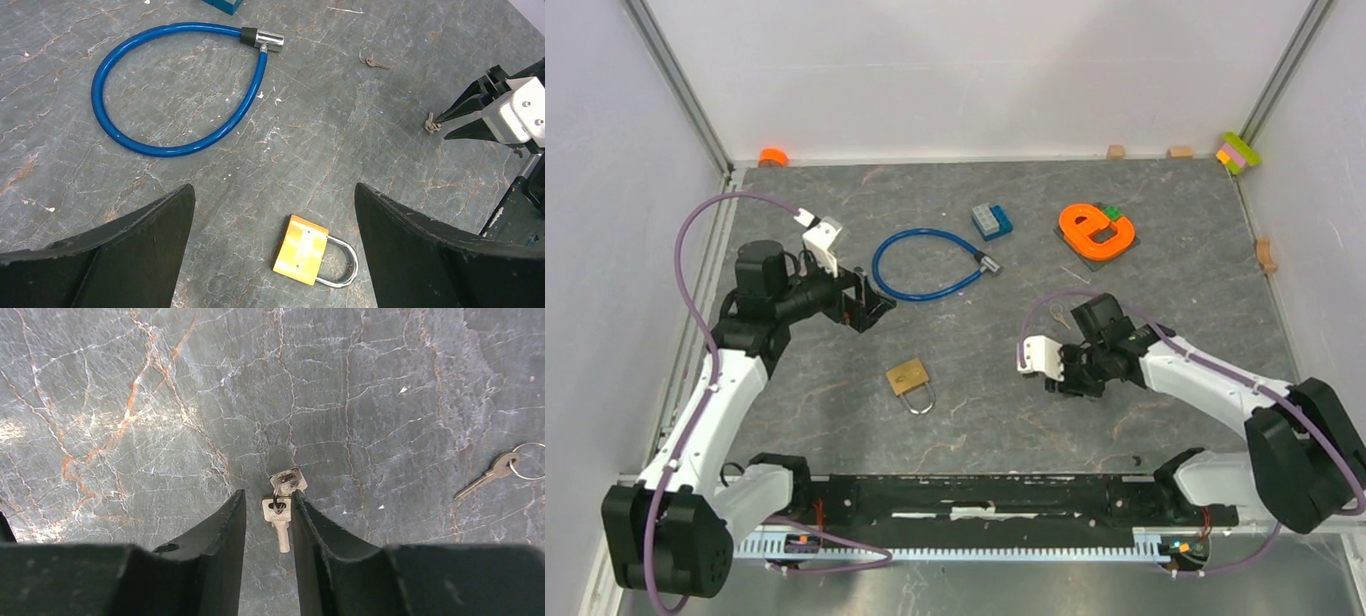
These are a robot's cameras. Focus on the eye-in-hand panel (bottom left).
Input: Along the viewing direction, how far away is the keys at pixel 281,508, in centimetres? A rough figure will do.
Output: 16 centimetres
